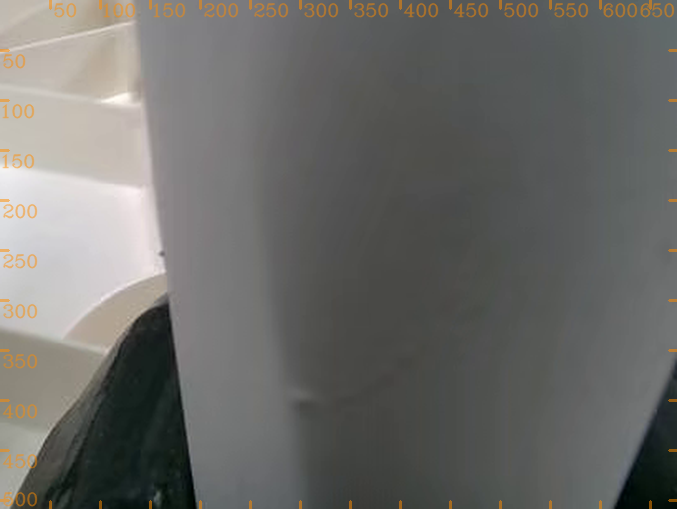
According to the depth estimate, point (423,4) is 4.6 cm from the camera.
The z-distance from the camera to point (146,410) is 6.1 cm.
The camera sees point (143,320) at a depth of 7.0 cm.
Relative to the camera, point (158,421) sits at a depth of 6.0 cm.
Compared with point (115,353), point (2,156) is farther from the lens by 19.1 cm.
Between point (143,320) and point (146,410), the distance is 1.3 cm.
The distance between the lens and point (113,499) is 5.5 cm.
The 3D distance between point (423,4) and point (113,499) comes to 4.6 cm.
